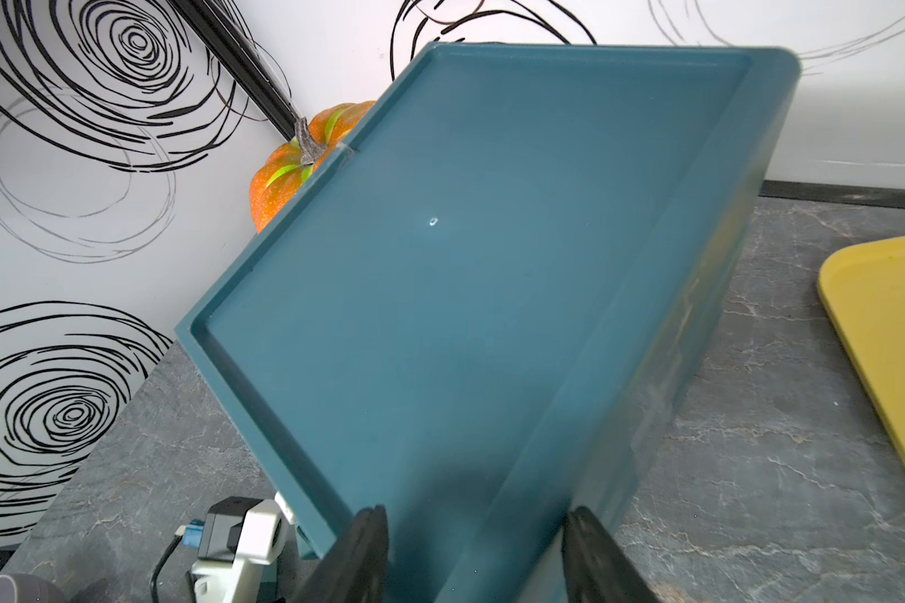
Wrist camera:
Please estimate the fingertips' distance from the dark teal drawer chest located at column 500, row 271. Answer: 2.8 inches
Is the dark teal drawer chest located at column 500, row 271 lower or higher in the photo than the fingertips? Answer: higher
